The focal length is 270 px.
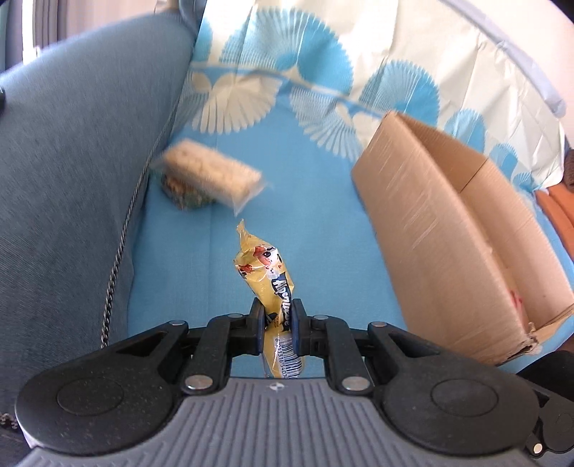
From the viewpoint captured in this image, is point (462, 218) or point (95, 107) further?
point (462, 218)

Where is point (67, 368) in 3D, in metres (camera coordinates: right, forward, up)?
(-0.060, 0.051, -0.036)

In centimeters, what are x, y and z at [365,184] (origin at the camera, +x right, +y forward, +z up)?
(12.9, 37.9, 8.5)

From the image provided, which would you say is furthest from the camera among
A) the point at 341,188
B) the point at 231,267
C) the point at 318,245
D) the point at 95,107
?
the point at 341,188

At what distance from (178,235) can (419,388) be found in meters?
0.255

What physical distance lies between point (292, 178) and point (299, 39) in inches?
11.72

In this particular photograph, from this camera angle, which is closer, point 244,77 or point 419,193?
point 419,193

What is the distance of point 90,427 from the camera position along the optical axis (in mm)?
35

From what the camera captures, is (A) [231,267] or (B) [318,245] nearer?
(A) [231,267]

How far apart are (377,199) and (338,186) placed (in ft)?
0.223

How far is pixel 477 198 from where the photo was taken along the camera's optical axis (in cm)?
42.7

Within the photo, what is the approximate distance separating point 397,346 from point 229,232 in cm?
22.9

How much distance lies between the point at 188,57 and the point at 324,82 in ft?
0.871

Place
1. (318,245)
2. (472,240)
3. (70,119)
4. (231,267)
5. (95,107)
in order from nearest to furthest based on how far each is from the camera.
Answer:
1. (70,119)
2. (95,107)
3. (472,240)
4. (231,267)
5. (318,245)

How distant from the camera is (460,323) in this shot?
0.644 feet

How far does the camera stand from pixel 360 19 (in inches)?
15.94

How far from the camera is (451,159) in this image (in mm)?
398

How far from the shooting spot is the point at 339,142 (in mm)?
471

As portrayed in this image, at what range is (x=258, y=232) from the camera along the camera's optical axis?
11.43 inches

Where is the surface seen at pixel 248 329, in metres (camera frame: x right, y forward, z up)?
(-0.012, 0.101, -0.035)

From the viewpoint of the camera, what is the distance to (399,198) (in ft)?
0.984

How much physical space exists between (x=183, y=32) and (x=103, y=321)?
1.553ft

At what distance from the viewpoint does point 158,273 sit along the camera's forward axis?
231mm
